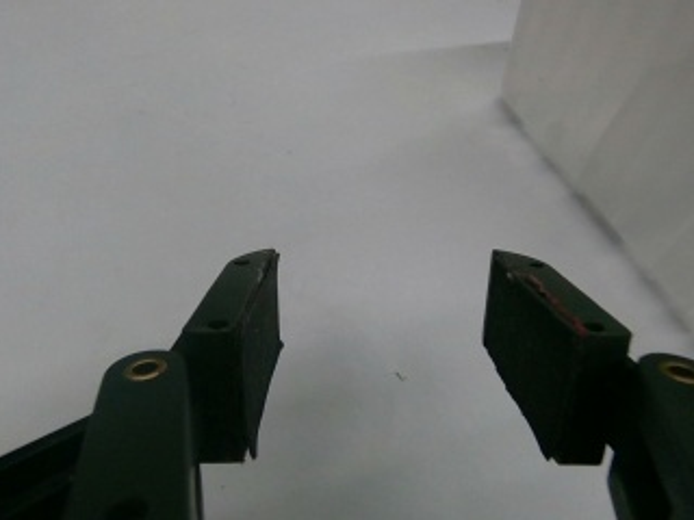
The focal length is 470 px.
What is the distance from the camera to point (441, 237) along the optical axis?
19.9cm

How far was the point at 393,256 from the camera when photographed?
0.629ft

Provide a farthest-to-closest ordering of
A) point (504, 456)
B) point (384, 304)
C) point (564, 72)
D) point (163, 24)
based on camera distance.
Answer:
point (163, 24) > point (564, 72) > point (384, 304) > point (504, 456)

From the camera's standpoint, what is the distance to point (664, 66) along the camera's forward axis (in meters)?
0.16

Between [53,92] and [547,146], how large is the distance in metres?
0.25

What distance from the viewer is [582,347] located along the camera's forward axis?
7.0 centimetres

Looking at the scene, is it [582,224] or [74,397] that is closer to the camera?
[74,397]

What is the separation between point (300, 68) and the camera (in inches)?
10.51

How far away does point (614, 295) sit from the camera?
0.19 meters

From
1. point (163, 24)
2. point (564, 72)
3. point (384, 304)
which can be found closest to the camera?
point (384, 304)

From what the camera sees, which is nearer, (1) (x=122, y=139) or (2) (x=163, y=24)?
(1) (x=122, y=139)

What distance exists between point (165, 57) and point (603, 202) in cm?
24.1

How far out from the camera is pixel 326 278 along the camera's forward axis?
183mm

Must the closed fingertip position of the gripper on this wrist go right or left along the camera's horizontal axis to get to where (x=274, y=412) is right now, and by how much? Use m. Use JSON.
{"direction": "left", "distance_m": 0.031}

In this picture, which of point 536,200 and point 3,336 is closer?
point 3,336

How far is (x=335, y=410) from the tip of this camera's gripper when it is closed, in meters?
0.06

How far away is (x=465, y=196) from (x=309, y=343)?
10.1cm

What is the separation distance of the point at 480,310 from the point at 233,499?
10.7cm

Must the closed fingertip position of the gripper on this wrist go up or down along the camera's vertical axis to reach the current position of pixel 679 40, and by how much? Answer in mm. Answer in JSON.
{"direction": "up", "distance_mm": 78}

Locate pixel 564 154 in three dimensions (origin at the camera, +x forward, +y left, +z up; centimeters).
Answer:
(21.7, -10.0, 4.8)

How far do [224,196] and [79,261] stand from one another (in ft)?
0.21

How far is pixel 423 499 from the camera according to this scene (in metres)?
0.14

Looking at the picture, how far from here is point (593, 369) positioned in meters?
0.07

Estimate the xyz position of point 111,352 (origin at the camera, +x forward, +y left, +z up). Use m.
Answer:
(0.160, 0.081, -0.032)

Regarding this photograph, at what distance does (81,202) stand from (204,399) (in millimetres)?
164

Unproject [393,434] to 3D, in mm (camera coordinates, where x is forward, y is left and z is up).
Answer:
(149, -15, -55)

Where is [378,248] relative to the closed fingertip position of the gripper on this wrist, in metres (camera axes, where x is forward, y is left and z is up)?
(0.080, -0.005, 0.012)
